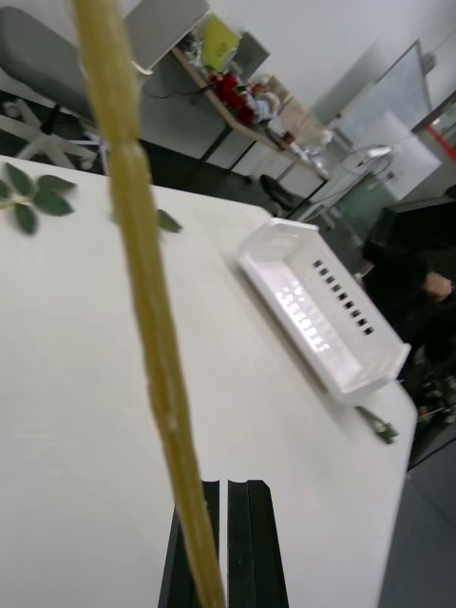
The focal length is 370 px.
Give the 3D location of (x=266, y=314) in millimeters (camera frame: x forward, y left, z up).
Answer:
(725, -79, -21)

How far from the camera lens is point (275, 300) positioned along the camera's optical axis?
70.4 centimetres

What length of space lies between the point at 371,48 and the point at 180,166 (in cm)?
193.8

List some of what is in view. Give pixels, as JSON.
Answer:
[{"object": "tan-green stalk", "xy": [142, 285]}]

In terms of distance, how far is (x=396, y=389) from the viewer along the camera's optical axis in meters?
0.978

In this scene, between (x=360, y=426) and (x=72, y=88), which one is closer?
(x=360, y=426)

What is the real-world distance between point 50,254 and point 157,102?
245.8 cm

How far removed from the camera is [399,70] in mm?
3368

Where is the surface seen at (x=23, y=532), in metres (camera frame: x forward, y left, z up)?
(0.260, 0.143, -0.162)

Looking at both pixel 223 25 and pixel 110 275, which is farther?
pixel 223 25

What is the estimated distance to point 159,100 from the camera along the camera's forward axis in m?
2.491

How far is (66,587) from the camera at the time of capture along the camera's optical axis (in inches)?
10.16

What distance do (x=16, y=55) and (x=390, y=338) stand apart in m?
1.453

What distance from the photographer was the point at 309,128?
2748 mm

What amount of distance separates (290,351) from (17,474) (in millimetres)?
506

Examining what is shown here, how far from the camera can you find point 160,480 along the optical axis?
0.357 meters

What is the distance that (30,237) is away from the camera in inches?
16.96
